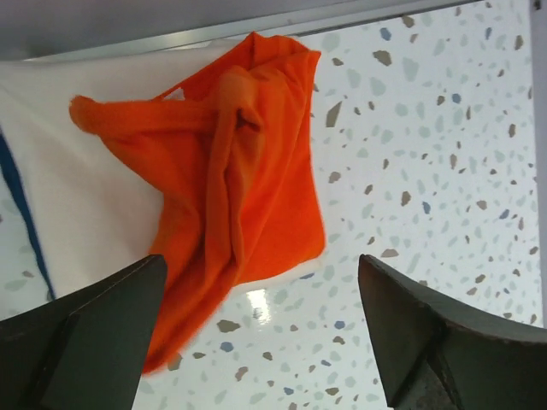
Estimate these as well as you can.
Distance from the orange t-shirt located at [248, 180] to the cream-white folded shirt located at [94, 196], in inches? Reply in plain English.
Taking depth into account, the cream-white folded shirt located at [94, 196] and the orange t-shirt located at [248, 180] are 4.9 inches apart.
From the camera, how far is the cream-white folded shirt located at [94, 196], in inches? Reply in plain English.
Along the camera's viewing axis, the cream-white folded shirt located at [94, 196] is 10.2 inches out.
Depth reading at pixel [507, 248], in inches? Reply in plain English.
The distance from the camera to pixel [507, 248] is 20.1 inches.
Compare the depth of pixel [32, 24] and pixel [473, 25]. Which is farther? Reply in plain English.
Of pixel [32, 24] and pixel [473, 25], the camera is farther from pixel [473, 25].
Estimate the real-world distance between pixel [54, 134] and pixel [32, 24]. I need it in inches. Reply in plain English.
Straight-line distance, pixel [54, 134] to pixel [32, 24]: 3.3 inches.
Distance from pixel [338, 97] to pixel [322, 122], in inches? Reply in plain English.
The straight-line distance between pixel [322, 122] and pixel [338, 97] is 1.3 inches.
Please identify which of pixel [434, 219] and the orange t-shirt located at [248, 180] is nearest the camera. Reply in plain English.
Checking pixel [434, 219] against the orange t-shirt located at [248, 180], the one with less depth is the orange t-shirt located at [248, 180].
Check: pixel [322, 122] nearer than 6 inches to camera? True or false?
False.
